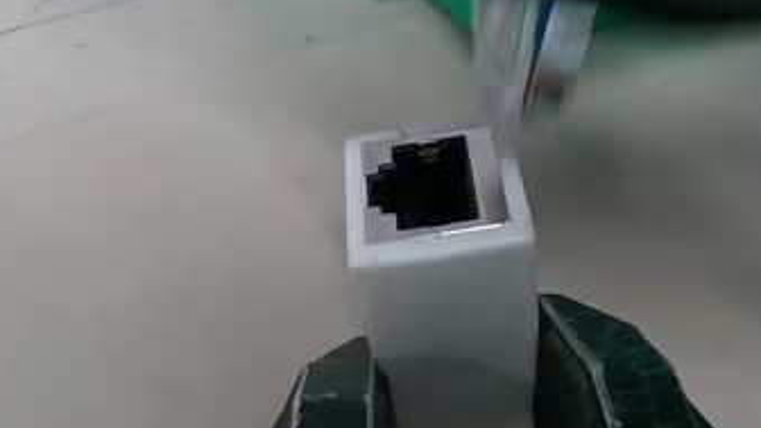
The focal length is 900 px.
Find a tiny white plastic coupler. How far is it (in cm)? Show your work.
Pixel: (440, 266)
Opposite edges: (360, 306), (536, 287)
Span in the image = sqrt((536 - 360)^2 + (306 - 287)^2) = 177 px
Physical span ≈ 1.7 cm
Distance from the camera = focal length * physical span / span in the image = 900 * 1.7 / 177 = 8.6 cm
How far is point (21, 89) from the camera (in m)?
0.176
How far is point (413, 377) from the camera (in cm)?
9.2
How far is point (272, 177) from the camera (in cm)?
14.6
